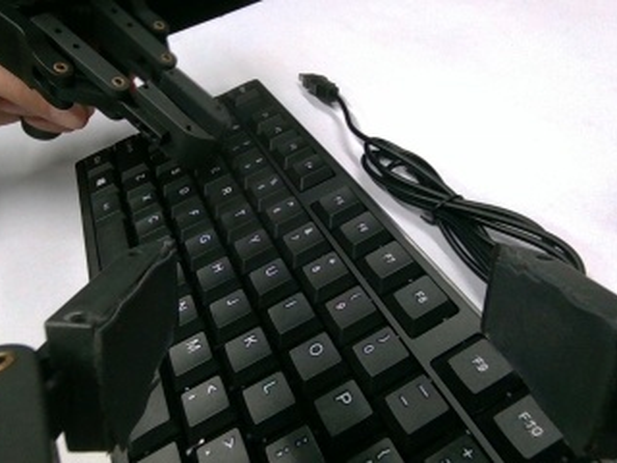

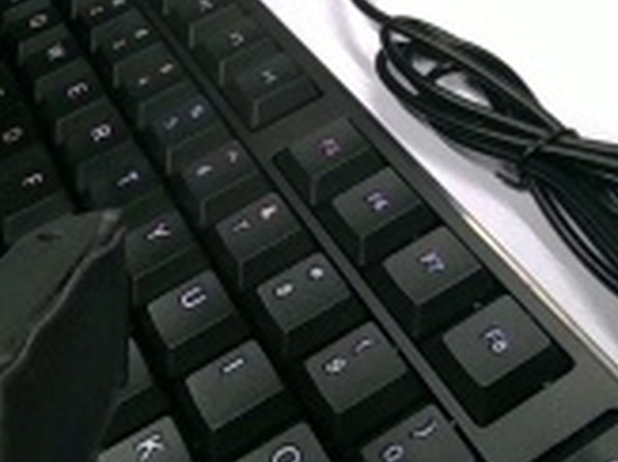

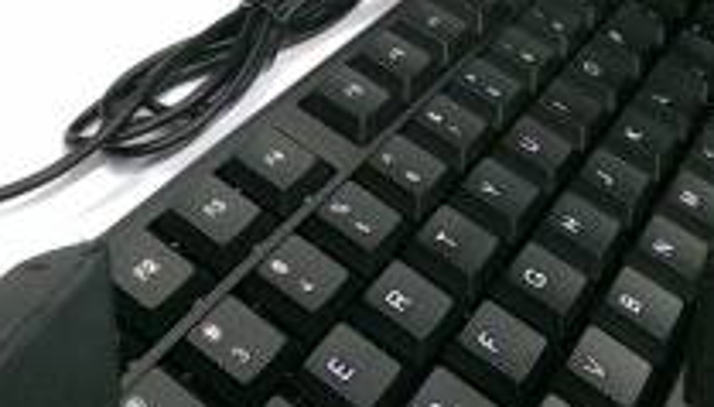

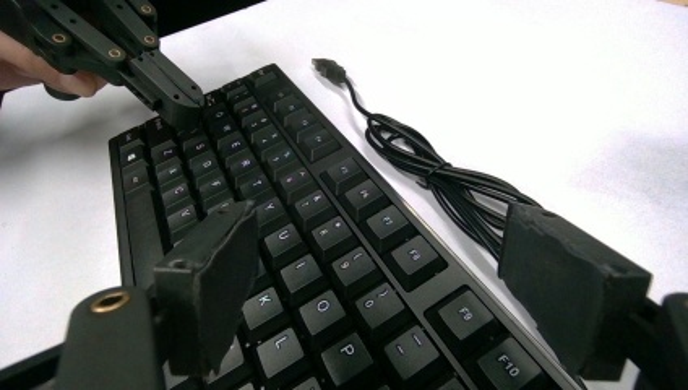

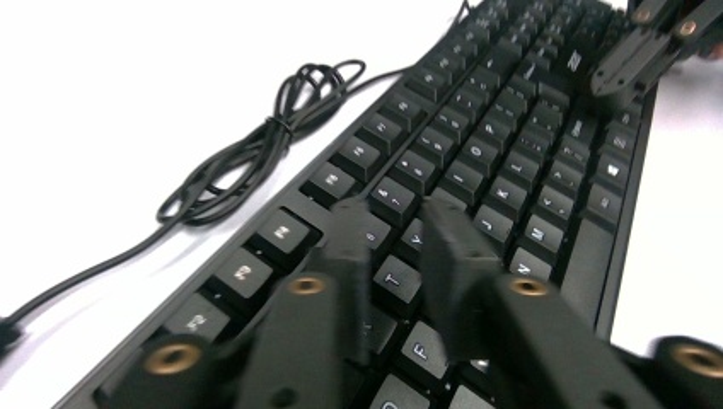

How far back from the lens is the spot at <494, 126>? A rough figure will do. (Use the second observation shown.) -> 183 millimetres.
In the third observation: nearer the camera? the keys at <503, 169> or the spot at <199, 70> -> The keys at <503, 169>.
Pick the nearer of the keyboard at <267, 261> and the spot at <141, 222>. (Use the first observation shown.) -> The keyboard at <267, 261>.
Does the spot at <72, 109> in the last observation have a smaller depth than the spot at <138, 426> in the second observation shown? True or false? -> False.
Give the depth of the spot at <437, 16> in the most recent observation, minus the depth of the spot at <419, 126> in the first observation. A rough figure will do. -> 37 millimetres.
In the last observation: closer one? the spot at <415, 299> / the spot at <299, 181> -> The spot at <415, 299>.
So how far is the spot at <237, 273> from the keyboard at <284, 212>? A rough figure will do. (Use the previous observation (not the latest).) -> 83 millimetres.
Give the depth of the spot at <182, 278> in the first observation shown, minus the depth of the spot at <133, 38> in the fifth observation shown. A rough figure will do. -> -39 millimetres.
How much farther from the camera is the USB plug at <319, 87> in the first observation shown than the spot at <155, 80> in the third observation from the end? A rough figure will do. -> 80 millimetres.
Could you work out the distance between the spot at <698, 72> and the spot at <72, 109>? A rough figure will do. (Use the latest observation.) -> 417 millimetres.
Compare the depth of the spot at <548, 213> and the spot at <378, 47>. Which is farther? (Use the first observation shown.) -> The spot at <378, 47>.
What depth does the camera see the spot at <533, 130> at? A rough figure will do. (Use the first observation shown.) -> 220 millimetres.
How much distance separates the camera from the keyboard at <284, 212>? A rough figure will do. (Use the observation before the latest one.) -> 161 millimetres.
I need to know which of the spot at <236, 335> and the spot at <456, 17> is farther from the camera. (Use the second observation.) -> The spot at <456, 17>.
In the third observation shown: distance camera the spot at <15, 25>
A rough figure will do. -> 204 millimetres.
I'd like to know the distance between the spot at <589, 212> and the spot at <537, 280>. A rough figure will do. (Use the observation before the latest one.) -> 101 millimetres.
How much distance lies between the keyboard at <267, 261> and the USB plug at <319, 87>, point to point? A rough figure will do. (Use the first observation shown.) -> 144 millimetres.
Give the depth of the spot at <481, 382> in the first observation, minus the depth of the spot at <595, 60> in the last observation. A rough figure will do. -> -118 millimetres.
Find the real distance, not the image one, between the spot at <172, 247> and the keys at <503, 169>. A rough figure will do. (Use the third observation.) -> 75 millimetres.
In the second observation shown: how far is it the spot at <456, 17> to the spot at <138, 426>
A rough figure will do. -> 142 millimetres.
